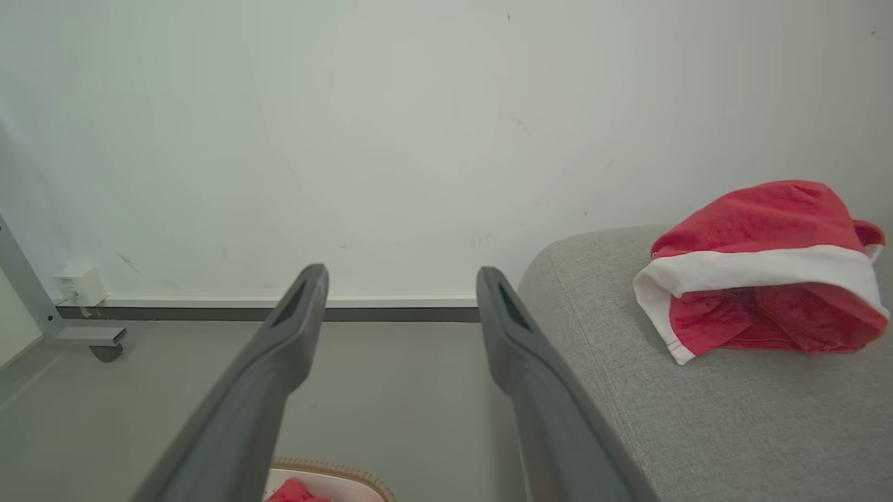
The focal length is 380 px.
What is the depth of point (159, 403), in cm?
73.1
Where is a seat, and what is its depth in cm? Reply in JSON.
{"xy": [687, 424], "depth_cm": 23.9}
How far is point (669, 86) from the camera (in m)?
0.59
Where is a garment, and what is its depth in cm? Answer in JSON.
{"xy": [765, 276], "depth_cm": 22.4}
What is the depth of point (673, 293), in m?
0.28
